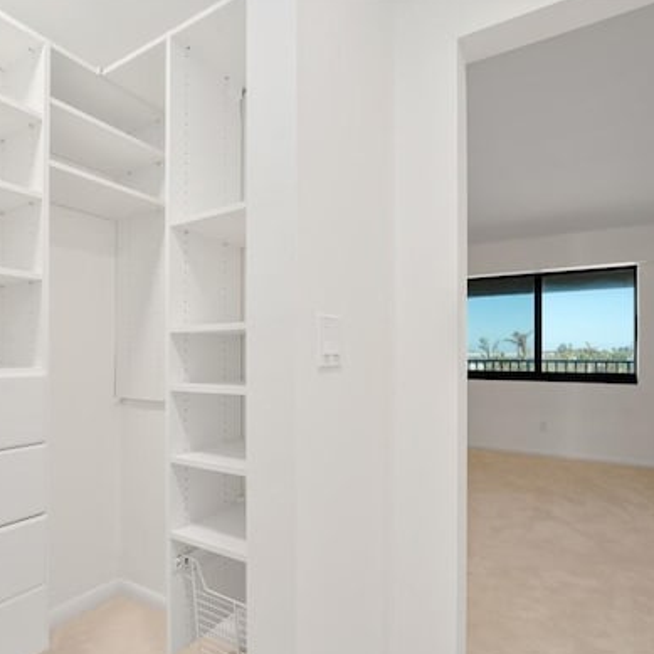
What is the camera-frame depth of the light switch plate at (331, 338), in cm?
114.0
